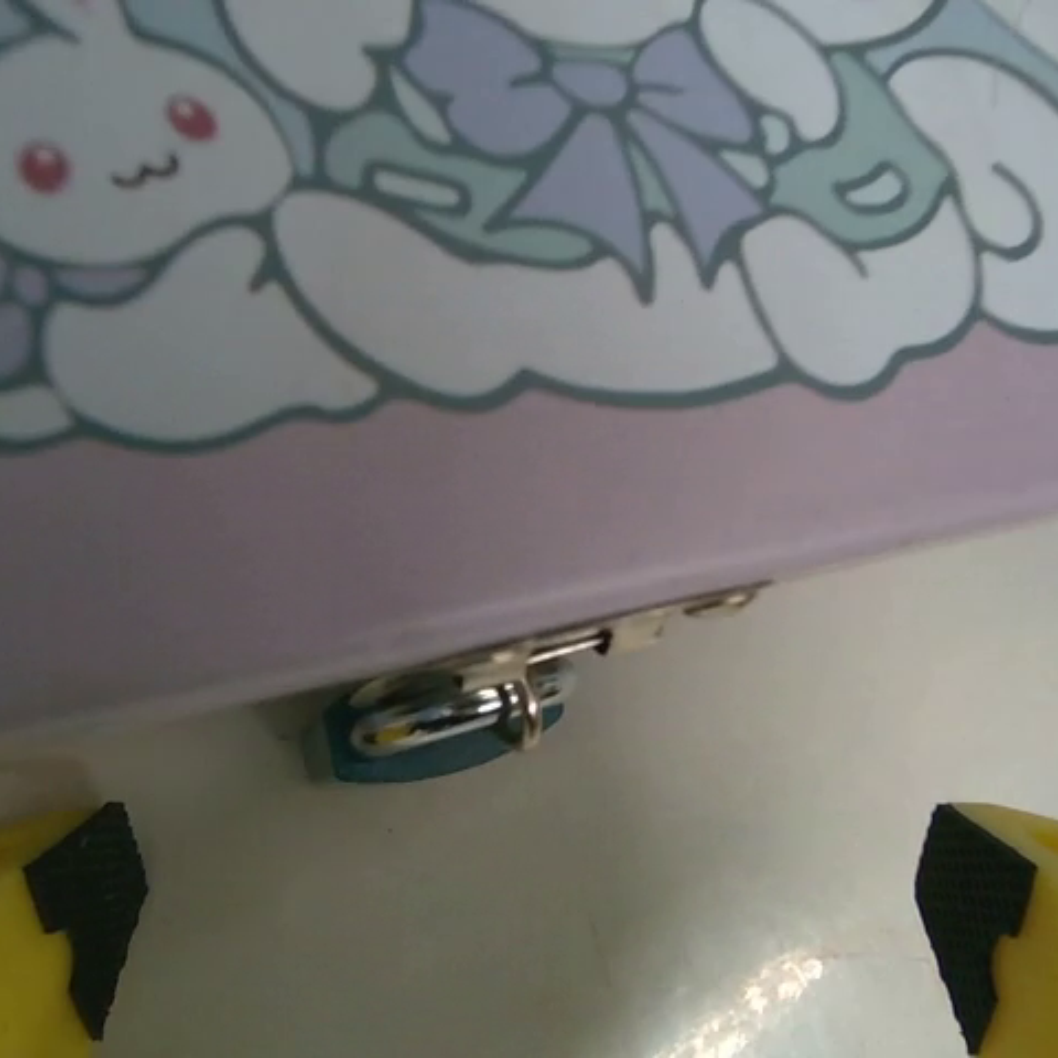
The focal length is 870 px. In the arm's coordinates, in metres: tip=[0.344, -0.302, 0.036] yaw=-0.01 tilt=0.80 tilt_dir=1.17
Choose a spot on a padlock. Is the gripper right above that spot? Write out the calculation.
Padlock: at (441, 739)
Spot straight below the gripper: (474, 840)
Offset right in the image: about -0.007 m
Offset up in the image: about 0.012 m
Image right, in the arm's axes = (cos(yaw), sin(yaw)) = (cos(-0.01), sin(-0.01)) = (1.000, -0.010)
Image up, in the arm's axes = (-sin(yaw), cos(yaw)) = (0.010, 1.000)
Move = offset right * image right + offset up * image up = -0.007 * (1.000, -0.010) + 0.012 * (0.010, 1.000) = (-0.007, 0.012) m
Target = tip + move = (0.344, -0.302) + (-0.007, 0.012) = (0.337, -0.290) m
Length of the move = sqrt((-0.007)^2 + 0.012^2) = 0.014 m
Lined up (within 0.02 m)? 0.014 < 0.02, so yes
